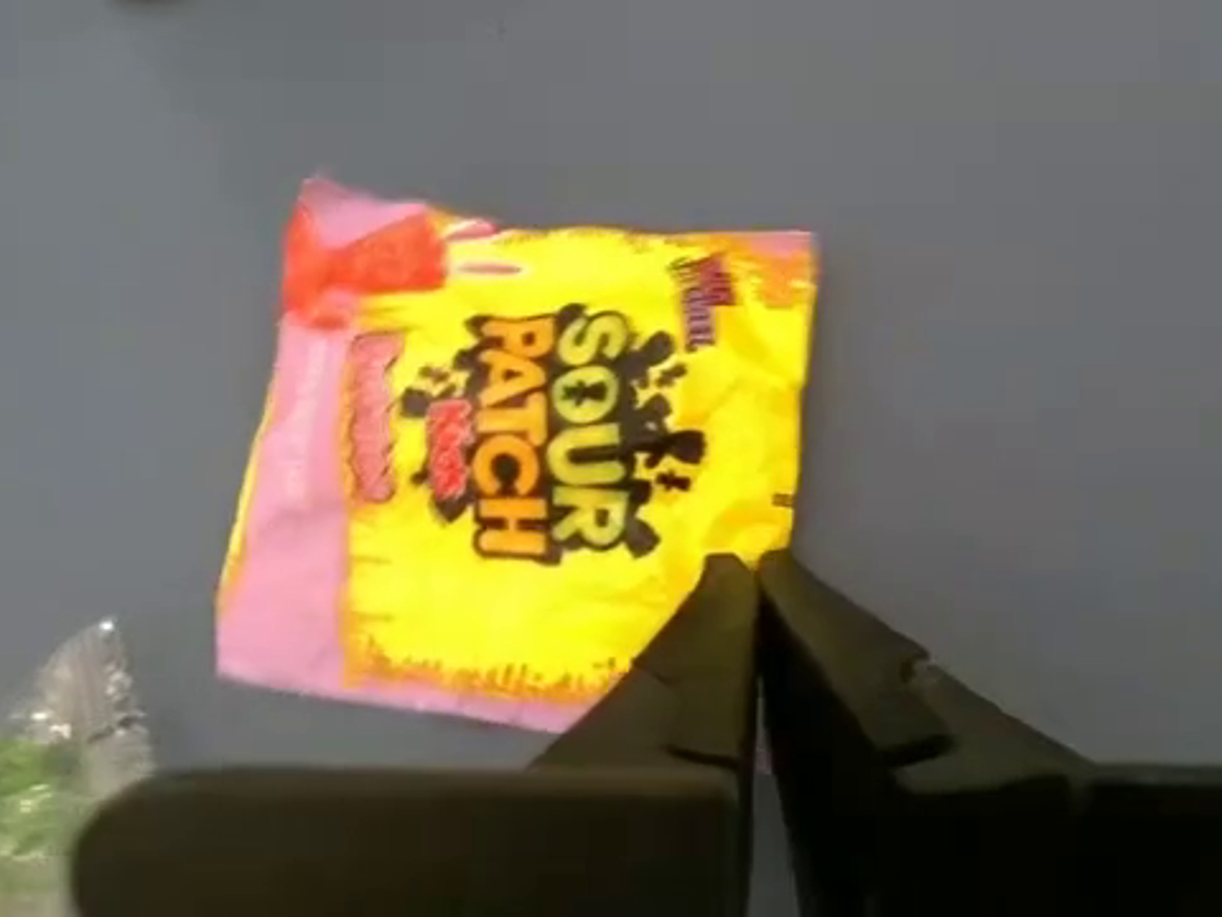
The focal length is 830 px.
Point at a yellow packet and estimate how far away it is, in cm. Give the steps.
Position in the image: (530, 431)
Endpoints: (487, 720), (541, 231)
Size in pixels = √((541 - 487)² + (720 - 231)²) = 492 px
True size ≈ 6.8 cm
Distance from the camera = focal length × true size / size in pixels = 830 × 6.8 / 492 = 11.5 cm
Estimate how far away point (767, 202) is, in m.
0.125
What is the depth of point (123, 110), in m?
0.160
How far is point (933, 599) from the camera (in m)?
0.101
